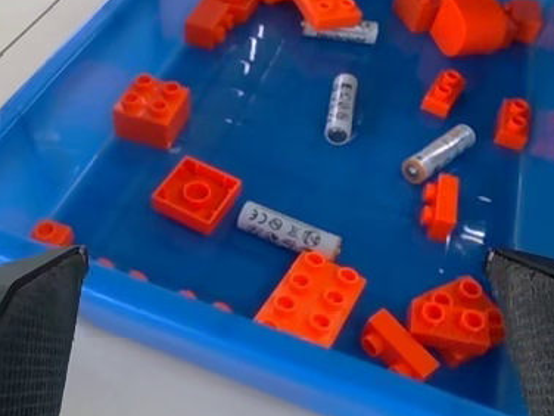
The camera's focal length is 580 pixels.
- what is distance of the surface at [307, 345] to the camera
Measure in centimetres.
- 18.1 centimetres
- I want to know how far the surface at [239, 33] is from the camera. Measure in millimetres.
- 362 millimetres
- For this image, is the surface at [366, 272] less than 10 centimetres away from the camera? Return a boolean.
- false
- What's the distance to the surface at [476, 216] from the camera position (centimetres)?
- 29.0 centimetres
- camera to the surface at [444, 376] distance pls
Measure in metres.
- 0.233 metres
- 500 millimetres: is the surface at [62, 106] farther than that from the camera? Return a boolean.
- false
